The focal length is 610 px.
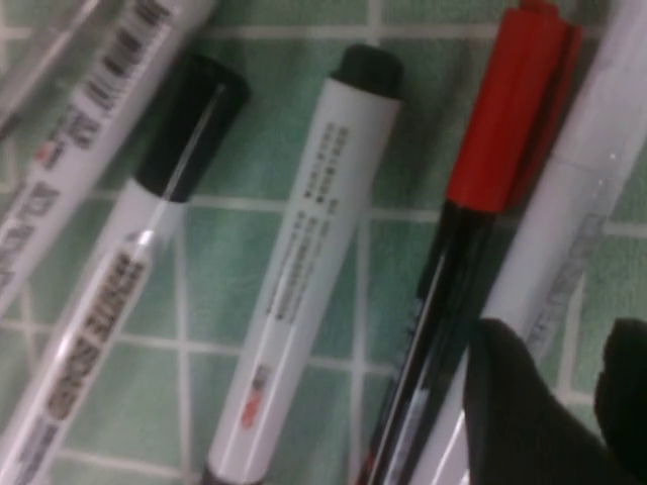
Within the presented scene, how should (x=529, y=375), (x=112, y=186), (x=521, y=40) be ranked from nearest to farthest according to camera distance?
(x=529, y=375), (x=521, y=40), (x=112, y=186)

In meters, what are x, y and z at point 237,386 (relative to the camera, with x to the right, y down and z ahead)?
(-0.021, 0.037, 0.164)

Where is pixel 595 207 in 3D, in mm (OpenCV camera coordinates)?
(60, -9, 132)

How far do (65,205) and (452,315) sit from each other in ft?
0.344

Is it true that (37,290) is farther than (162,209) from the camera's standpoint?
Yes

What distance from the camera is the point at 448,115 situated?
147 millimetres

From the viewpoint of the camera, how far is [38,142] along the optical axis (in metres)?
0.175

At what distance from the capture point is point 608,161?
12.9cm

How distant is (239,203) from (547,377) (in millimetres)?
91

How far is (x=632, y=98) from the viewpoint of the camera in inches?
4.92

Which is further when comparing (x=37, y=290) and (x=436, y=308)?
(x=37, y=290)

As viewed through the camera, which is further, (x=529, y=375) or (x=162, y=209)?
(x=162, y=209)

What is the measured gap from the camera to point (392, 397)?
0.156 m

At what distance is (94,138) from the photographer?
0.511 feet

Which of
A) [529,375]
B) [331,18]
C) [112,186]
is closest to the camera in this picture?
[529,375]

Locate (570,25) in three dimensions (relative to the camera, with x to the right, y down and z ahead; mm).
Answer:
(52, -46, 127)

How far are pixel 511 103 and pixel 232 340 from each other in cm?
9.9

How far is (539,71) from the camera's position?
12.7 centimetres

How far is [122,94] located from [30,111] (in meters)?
0.036

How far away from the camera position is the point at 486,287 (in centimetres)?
15.5

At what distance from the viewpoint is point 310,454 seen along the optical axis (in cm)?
17.8

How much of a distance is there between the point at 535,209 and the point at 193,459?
0.126 meters
